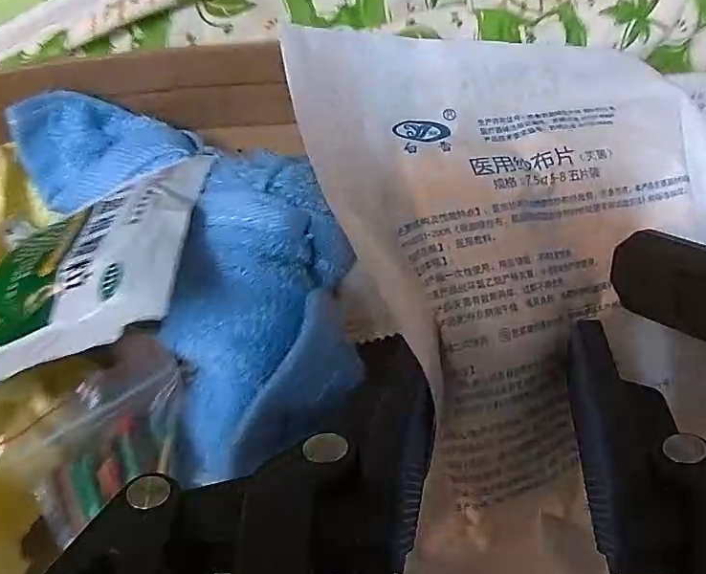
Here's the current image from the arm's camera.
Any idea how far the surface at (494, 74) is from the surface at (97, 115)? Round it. 13 centimetres
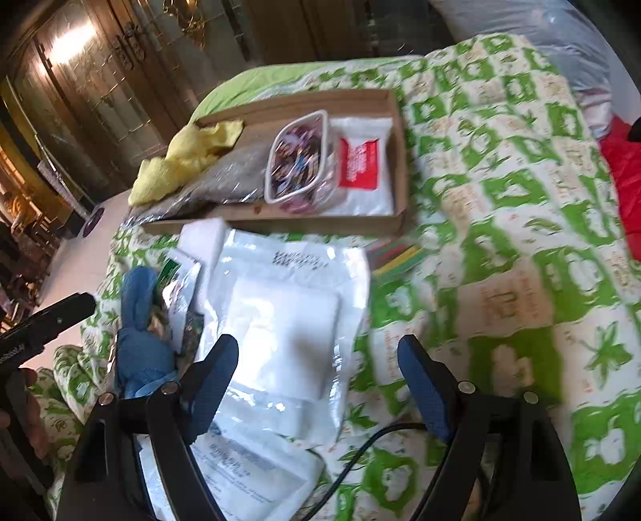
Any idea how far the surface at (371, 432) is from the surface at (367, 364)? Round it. 5 centimetres
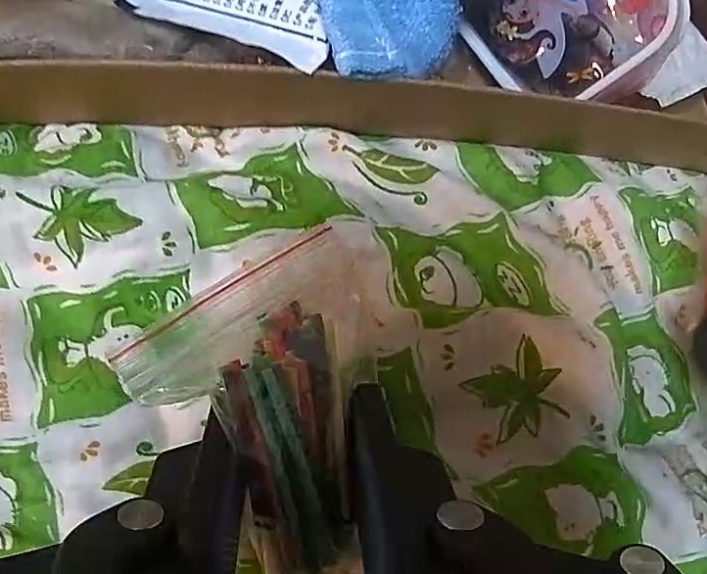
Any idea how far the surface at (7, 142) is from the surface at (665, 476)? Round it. 20 centimetres
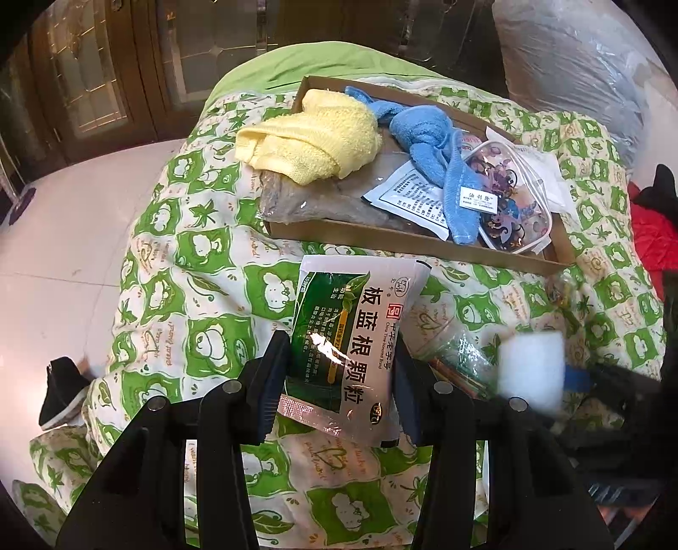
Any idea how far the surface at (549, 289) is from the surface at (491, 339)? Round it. 11 centimetres
